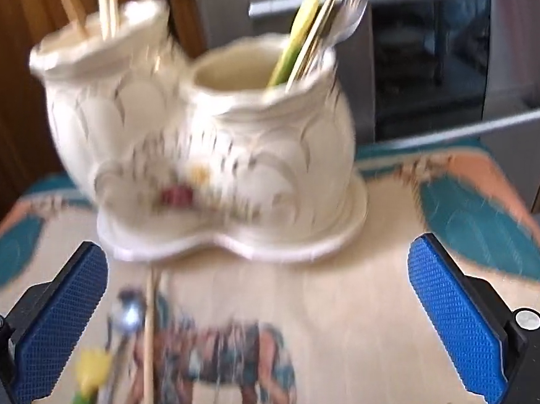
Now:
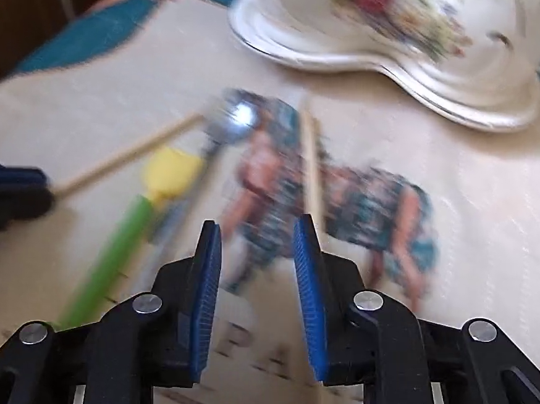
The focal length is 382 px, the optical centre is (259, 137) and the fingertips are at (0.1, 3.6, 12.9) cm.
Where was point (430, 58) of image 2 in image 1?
[244, 224]
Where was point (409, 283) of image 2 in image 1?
[277, 403]
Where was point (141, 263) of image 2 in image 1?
out of view
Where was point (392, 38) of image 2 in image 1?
[212, 217]
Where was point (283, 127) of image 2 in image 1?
[158, 312]
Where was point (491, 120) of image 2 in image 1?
[316, 250]
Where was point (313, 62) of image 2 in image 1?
[162, 255]
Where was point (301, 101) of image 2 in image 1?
[167, 283]
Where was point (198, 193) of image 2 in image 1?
[116, 379]
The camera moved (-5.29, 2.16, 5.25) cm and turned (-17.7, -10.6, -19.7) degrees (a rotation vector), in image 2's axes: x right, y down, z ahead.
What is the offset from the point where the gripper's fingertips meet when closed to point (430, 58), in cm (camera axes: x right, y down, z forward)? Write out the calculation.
Same point in image 1: (244, 224)
Lens distortion: too large to triangulate
Depth ≈ 15.8 cm
Right of the camera ≈ 7.7 cm
Down from the camera ≈ -3.6 cm
From the fingertips = (right, down, depth) - fingertips = (7.7, -3.6, 15.8) - (0.1, 3.6, 12.9) = (7.6, -7.2, 2.9) cm
Would the fingertips close on that exact spot? no
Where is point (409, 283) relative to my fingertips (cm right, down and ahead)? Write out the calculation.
Same point in image 1: (277, 403)
Lens distortion: too large to triangulate
Depth ≈ 13.0 cm
Right of the camera ≈ 5.7 cm
Down from the camera ≈ 5.6 cm
From the fingertips = (right, down, depth) - fingertips = (5.7, 5.6, 13.0) - (0.1, 3.6, 12.9) = (5.6, 2.0, 0.1) cm
Would the fingertips close on that exact spot? no
